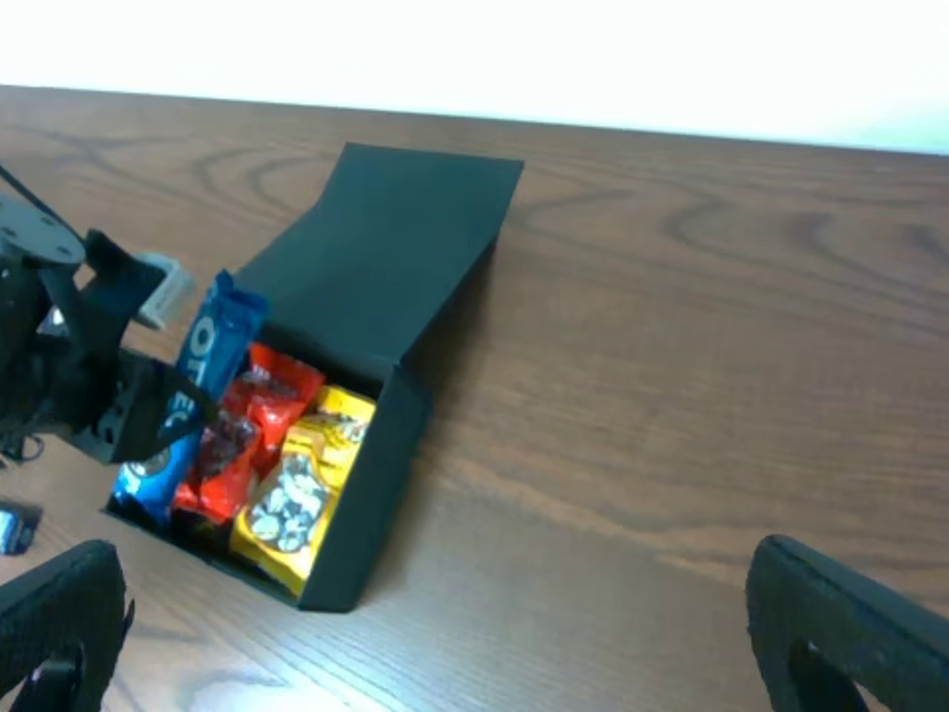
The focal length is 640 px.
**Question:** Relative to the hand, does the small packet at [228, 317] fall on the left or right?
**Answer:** Left.

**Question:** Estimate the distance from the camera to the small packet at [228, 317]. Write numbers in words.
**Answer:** Four hundred sixty-three millimetres.

